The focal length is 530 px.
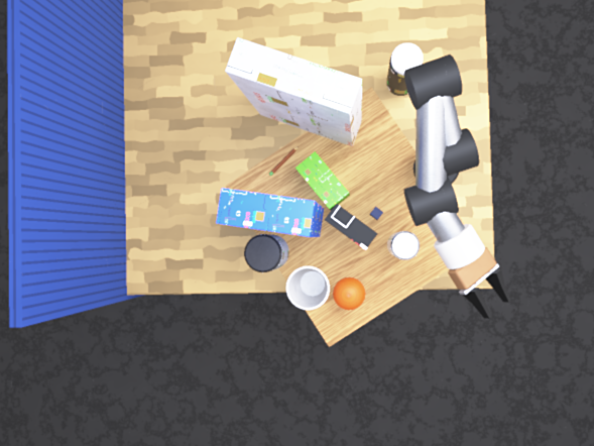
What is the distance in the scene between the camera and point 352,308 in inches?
41.51

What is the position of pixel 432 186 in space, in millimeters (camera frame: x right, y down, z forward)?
(227, -62, 878)

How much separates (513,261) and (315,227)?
1.09 m

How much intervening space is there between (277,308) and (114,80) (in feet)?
3.32

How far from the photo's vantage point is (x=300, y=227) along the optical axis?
2.926 ft

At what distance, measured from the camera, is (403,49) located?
3.130 feet

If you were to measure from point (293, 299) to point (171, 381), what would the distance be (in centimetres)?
108.0

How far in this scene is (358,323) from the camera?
109.9cm

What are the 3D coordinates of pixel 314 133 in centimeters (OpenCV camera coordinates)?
(3.7, -19.0, 112.2)

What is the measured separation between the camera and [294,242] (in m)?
1.12

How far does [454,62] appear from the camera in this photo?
82.6 centimetres

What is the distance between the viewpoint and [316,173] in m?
1.05

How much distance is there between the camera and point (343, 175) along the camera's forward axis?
1.11m

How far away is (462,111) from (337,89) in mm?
390

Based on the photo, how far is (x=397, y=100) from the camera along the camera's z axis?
43.42 inches

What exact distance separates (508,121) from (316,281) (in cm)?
108.6

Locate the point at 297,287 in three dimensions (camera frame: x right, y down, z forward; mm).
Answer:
(0, 131, 1081)

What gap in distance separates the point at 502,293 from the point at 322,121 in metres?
0.45
